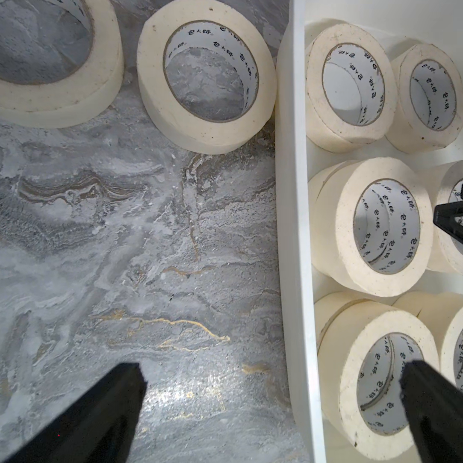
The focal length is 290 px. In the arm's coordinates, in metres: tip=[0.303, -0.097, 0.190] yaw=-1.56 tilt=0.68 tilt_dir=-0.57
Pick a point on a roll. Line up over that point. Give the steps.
Roll: at (194, 22)
Spot straight below the gripper: (192, 294)
Error right in the picture: about -0.009 m
Error up in the picture: about 0.210 m
Picture right, in the arm's axes = (cos(yaw), sin(yaw)) = (cos(-1.56), sin(-1.56)) = (0.011, -1.000)
Picture up, in the arm's axes = (-sin(yaw), cos(yaw)) = (1.000, 0.011)
Move = error right * picture right + error up * picture up = -0.009 * (0.011, -1.000) + 0.210 * (1.000, 0.011) = (0.210, 0.011) m
Goal = tip + move = (0.303, -0.097) + (0.210, 0.011) = (0.513, -0.086) m
Length of the move = sqrt(0.210^2 + 0.011^2) = 0.210 m
Lined up before moving (within 0.02 m)? 0.210 >= 0.02, so no
